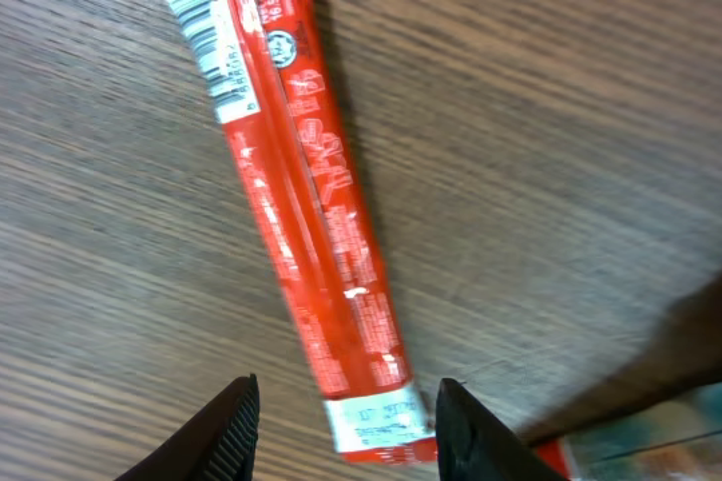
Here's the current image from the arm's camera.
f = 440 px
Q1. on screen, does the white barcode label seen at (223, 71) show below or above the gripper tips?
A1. above

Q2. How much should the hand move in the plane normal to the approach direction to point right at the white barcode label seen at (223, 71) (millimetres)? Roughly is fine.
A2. 29 to the left / 65 up

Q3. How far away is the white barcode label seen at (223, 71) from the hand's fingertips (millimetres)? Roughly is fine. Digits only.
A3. 81

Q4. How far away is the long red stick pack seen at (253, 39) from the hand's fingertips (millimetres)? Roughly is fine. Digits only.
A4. 84

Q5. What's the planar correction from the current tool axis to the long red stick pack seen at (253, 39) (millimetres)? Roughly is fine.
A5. 22 to the left / 72 up

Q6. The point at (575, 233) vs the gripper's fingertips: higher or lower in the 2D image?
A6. higher

